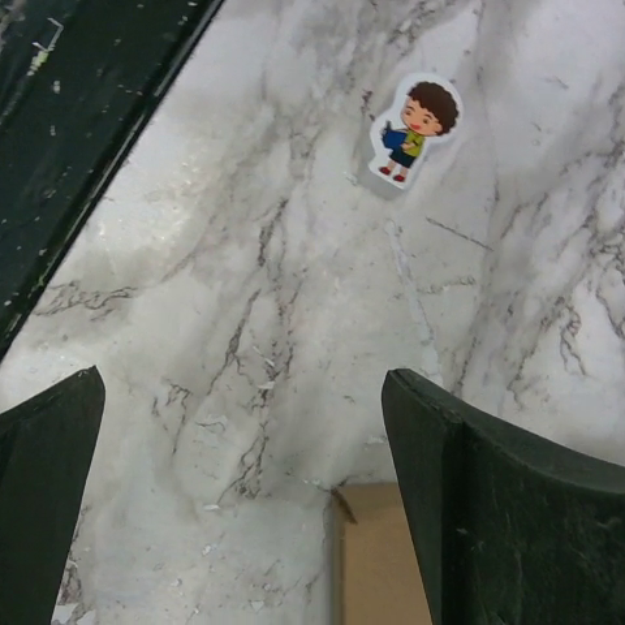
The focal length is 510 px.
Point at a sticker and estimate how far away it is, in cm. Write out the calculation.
Position in the image: (423, 117)
Opposite edges: (380, 177), (446, 81)
Apparent size = √((446 − 380)² + (177 − 81)²) = 116 px
Actual size ≈ 4.9 cm
Depth = focal length × actual size ÷ apparent size = 510 × 4.9 ÷ 116 = 21.5 cm
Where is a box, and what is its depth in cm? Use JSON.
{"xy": [376, 582], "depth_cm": 21.2}
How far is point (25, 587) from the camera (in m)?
0.099
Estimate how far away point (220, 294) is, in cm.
21.4
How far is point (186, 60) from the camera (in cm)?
21.8
